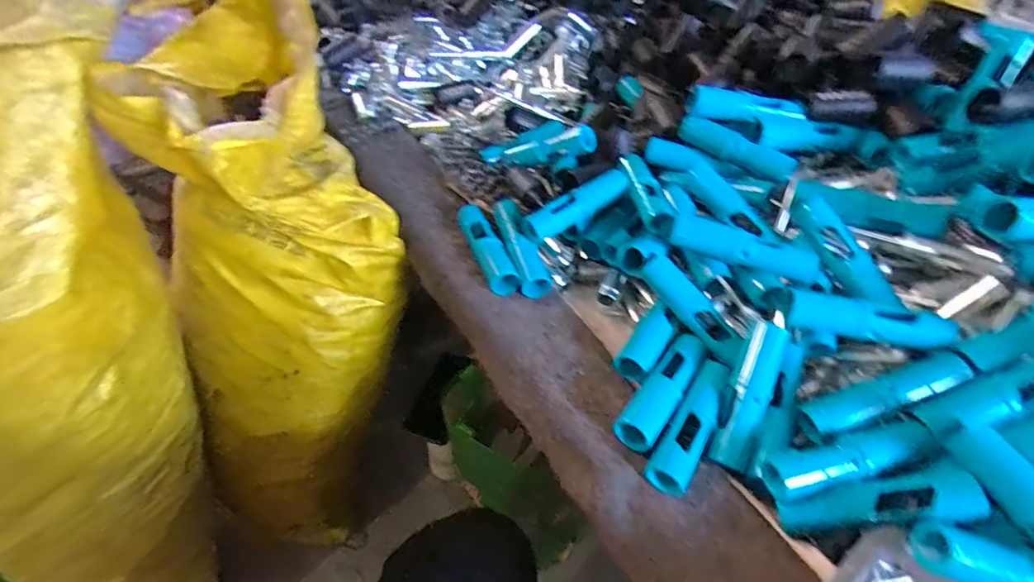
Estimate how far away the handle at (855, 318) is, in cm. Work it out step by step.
Opposite edges: (777, 305), (959, 336)
Real size ≈ 15.1 cm
Size in the image = sqrt((959 - 777)^2 + (336 - 305)^2) = 185 px
Focal length ≈ 500 px
Distance = focal length * real size / size in the image = 500 * 15.1 / 185 = 40.8 cm
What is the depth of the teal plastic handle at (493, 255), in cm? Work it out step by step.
Opposite edges: (466, 205), (511, 294)
Real size ≈ 10.6 cm
Size in the image = sqrt((511 - 466)^2 + (294 - 205)^2) = 100 px
Distance = focal length * real size / size in the image = 500 * 10.6 / 100 = 53.0 cm
